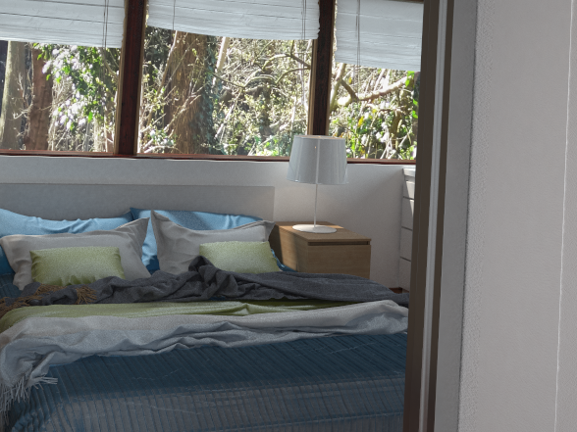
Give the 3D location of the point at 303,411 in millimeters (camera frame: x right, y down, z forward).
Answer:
(52, 702, 3374)

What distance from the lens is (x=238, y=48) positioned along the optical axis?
5672mm

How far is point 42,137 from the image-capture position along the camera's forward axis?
17.2ft

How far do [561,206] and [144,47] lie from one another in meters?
4.43

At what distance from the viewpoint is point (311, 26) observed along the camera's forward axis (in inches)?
229

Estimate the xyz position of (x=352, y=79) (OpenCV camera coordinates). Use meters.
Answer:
(0.46, -0.96, 6.06)

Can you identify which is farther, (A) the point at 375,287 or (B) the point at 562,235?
(A) the point at 375,287

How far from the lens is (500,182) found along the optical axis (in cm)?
144

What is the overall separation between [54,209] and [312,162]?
5.21 ft

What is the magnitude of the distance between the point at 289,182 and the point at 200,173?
0.64 m

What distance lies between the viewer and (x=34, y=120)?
17.1 feet

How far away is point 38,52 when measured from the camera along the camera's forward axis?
5.14 m

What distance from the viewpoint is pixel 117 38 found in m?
5.27

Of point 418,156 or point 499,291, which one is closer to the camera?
point 499,291

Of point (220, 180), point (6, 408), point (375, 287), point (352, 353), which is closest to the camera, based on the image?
point (6, 408)

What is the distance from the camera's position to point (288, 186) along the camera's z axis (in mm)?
5833

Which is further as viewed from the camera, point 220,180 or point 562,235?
point 220,180

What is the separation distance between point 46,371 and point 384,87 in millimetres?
3559

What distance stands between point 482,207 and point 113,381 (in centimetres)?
216

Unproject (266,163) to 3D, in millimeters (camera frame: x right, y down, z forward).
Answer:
(-146, -348, 5738)

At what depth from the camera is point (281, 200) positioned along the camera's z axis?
583 centimetres

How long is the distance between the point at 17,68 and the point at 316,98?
2.04m

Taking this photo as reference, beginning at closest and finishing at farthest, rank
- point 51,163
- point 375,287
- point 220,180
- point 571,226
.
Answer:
point 571,226 < point 375,287 < point 51,163 < point 220,180
